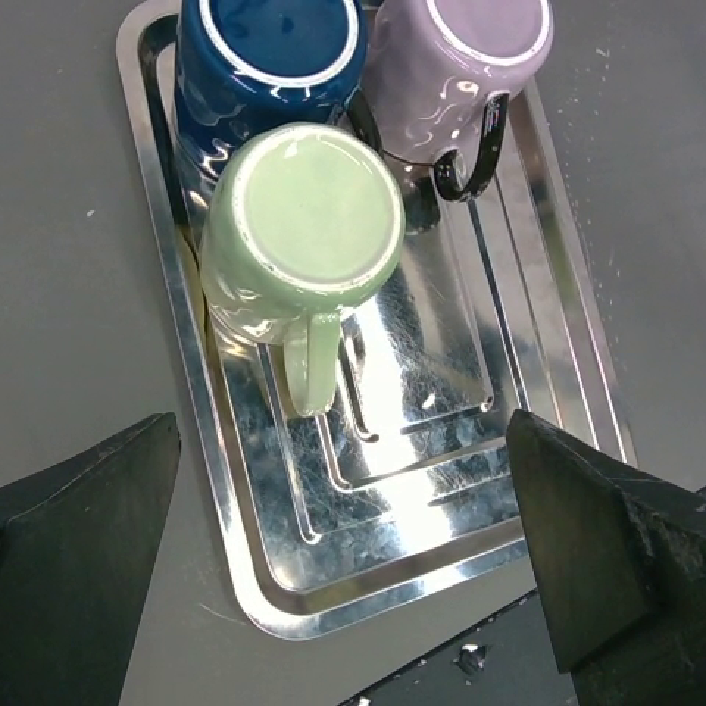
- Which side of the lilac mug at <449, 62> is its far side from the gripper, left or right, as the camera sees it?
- right
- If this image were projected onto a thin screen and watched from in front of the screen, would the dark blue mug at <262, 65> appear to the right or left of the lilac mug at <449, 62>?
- left
